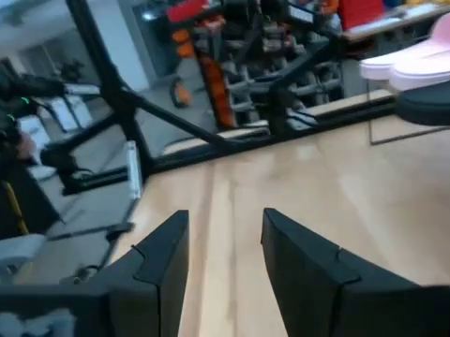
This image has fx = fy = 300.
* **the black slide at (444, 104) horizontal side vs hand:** right
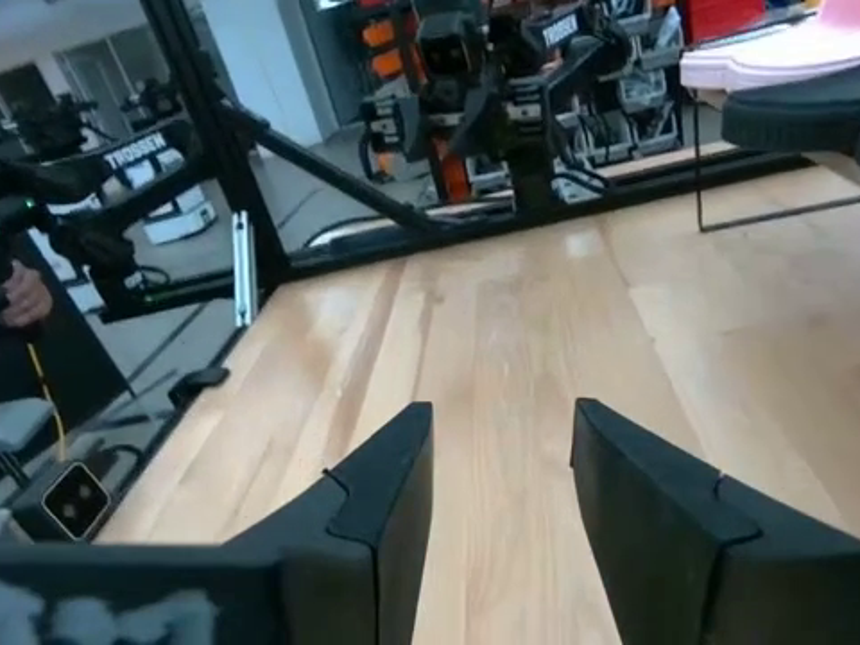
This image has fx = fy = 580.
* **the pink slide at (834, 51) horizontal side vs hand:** right
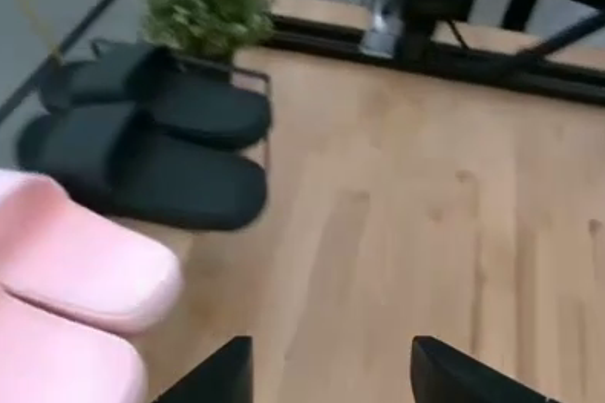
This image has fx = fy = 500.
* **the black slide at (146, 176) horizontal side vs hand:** left
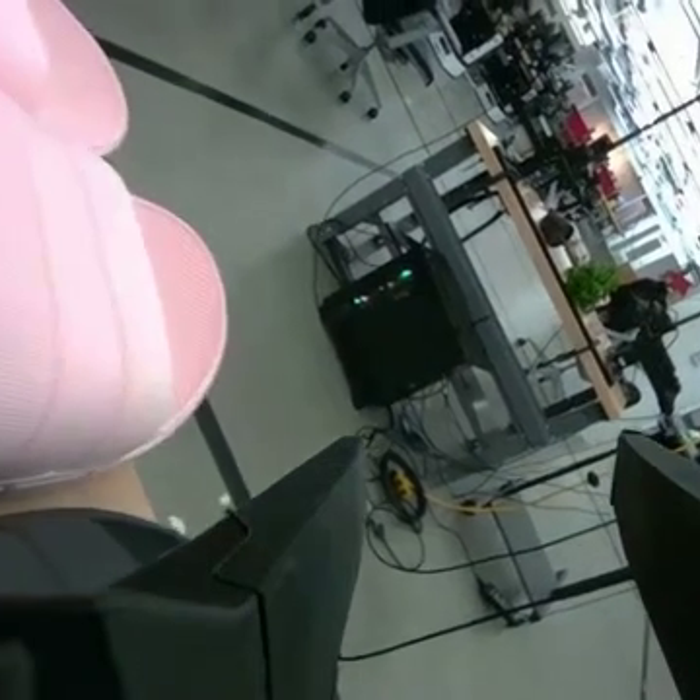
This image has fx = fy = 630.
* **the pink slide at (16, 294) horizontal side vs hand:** left
